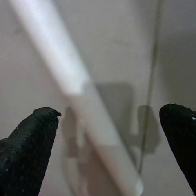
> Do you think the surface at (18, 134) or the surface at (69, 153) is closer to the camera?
The surface at (18, 134)
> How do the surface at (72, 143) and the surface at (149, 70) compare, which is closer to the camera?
The surface at (149, 70)
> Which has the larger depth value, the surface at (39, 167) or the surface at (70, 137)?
The surface at (70, 137)
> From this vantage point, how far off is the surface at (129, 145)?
About 15.8 centimetres
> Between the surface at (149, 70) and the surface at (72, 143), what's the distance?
About 11.2 centimetres
